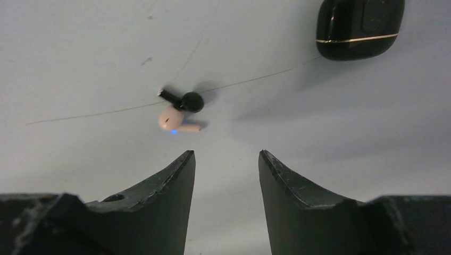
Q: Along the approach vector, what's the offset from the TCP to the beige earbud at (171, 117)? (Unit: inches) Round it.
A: The beige earbud at (171, 117): 1 in.
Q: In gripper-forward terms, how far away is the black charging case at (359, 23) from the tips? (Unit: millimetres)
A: Still 55 mm.
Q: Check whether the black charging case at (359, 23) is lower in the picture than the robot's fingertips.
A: No.
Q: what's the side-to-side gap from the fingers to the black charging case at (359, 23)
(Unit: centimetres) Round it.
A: Looks like 8 cm right.
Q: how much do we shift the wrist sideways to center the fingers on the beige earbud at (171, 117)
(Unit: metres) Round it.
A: My estimate is 0.04 m left.
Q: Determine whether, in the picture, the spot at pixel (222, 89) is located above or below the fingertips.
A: In the picture, the spot at pixel (222, 89) is above the fingertips.
